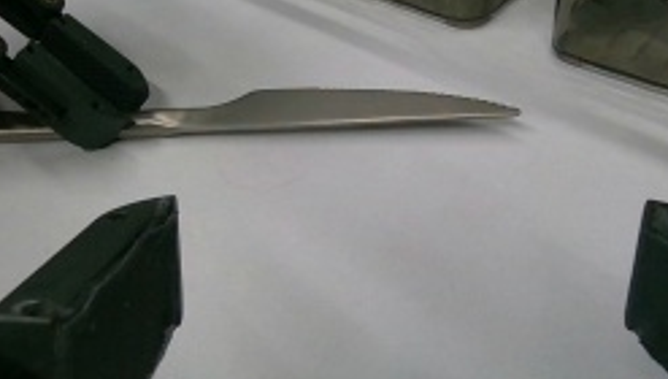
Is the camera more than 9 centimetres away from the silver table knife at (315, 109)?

Yes.

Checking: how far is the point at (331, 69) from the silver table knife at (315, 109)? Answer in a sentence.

I get 2.9 centimetres.

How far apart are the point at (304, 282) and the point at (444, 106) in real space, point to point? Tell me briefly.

About 7.5 centimetres, straight-line.

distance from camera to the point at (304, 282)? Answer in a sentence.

The camera is 16.2 centimetres from the point at (304, 282).

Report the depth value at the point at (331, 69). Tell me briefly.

Around 22.7 centimetres.

